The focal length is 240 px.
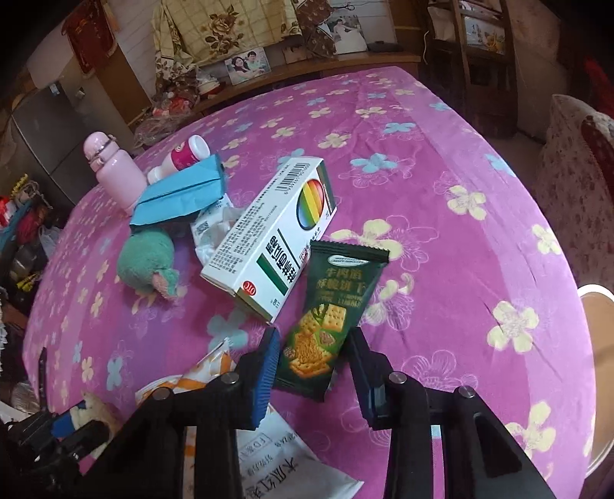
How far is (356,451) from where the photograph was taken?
0.308ft

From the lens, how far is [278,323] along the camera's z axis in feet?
0.476

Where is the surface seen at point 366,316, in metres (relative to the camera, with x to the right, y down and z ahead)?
(0.032, 0.026, 0.133)

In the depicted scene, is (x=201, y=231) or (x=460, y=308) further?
(x=201, y=231)

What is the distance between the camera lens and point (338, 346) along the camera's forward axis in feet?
0.376

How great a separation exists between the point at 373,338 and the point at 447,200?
4.98 inches

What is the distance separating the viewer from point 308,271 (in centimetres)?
14.7

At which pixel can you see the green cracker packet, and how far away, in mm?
(330,319), 121 mm

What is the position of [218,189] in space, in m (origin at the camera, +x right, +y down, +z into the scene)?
(-0.082, -0.072, 0.190)

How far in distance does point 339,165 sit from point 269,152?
0.109 m

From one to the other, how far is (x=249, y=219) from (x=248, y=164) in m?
0.180

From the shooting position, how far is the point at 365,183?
0.193m

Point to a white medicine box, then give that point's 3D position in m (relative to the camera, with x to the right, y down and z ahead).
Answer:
(276,238), at (-0.018, -0.017, 0.125)

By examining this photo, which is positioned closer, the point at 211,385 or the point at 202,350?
the point at 211,385

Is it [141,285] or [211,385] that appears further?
[141,285]

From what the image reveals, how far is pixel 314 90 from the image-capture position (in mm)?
406

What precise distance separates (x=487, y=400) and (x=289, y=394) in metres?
0.112

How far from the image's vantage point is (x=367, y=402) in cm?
7.1

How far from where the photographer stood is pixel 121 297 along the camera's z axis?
0.210 m
